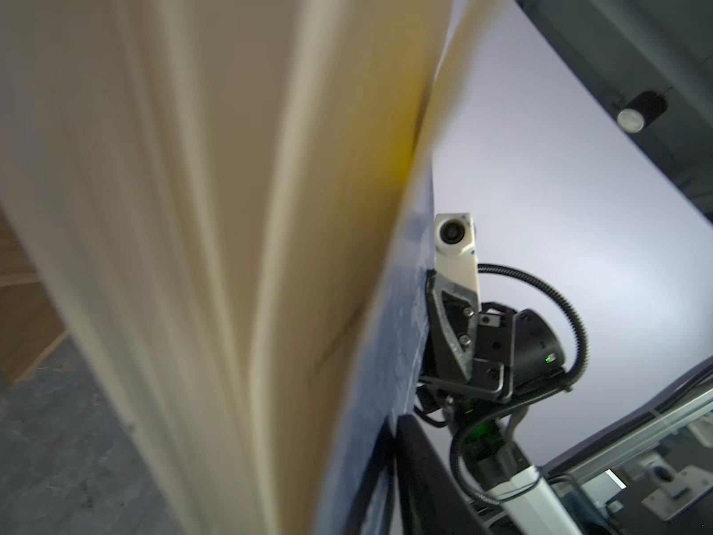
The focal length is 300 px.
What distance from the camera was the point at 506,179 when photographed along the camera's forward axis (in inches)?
26.49

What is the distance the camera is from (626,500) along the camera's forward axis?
2.009ft

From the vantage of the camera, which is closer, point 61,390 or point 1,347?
point 1,347

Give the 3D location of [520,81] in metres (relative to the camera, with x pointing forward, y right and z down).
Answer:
(0.654, 0.344, -0.367)

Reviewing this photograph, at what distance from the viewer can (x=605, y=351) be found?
0.670 m

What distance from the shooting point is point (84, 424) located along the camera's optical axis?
36.4 centimetres

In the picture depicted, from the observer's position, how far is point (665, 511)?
0.567m

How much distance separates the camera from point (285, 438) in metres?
0.072

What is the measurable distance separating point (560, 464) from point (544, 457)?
0.051 m

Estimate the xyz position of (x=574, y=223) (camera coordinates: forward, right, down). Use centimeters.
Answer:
(66.2, 45.6, -8.7)

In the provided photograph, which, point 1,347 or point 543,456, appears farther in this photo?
point 543,456

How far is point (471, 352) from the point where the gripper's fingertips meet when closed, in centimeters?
15.2

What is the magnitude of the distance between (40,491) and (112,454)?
0.244 ft

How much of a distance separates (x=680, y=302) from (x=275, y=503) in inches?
34.89

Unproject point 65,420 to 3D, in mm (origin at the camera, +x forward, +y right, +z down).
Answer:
(350, -358, 175)

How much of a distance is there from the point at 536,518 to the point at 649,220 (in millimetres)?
595

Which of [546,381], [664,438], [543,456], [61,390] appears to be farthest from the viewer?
[543,456]

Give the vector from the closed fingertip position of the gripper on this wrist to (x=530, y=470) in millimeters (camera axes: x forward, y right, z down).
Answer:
(238, 189, 151)

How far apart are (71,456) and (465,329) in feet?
1.509

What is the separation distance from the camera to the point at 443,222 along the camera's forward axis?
278 mm

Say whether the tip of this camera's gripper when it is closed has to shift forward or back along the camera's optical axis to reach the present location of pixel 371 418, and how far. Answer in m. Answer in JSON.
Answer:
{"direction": "back", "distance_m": 0.033}

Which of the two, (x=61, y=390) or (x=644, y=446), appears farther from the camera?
(x=644, y=446)

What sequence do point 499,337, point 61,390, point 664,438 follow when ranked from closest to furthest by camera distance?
point 499,337
point 61,390
point 664,438

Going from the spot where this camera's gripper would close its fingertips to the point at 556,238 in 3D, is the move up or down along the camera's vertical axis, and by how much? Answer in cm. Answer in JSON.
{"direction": "up", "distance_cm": 10.8}

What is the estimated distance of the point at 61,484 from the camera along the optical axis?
315 millimetres

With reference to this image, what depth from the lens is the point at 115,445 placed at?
14.93 inches

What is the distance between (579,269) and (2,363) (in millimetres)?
949
